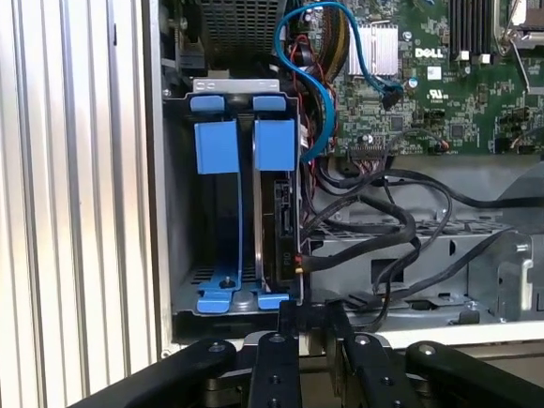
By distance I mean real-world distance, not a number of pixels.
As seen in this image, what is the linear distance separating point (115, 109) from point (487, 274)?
327 mm

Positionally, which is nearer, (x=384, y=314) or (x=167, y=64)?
(x=167, y=64)

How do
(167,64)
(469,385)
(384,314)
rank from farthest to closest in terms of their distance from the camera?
(384,314)
(167,64)
(469,385)

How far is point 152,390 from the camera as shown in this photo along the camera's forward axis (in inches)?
3.25

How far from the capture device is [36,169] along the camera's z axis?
33.2cm

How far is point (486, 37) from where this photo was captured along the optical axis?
0.331 metres

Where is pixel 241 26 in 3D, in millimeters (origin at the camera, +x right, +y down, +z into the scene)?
(-20, -117, 244)

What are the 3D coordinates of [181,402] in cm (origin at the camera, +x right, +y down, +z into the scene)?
(-2.2, 4.8, 9.0)

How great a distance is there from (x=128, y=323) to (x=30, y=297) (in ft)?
0.291

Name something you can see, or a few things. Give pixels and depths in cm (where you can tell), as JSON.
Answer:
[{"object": "disk", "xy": [283, 226], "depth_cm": 19.7}, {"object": "blue cable", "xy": [307, 8]}]

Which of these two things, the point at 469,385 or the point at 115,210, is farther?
the point at 115,210

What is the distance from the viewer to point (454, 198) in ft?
1.125

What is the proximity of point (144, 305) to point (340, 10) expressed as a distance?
297 millimetres

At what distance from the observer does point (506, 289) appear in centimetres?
21.8

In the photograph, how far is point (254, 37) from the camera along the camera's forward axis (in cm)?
26.1

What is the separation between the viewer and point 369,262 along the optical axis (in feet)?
0.850

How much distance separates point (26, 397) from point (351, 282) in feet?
1.032

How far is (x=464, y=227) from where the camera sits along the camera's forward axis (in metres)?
0.304
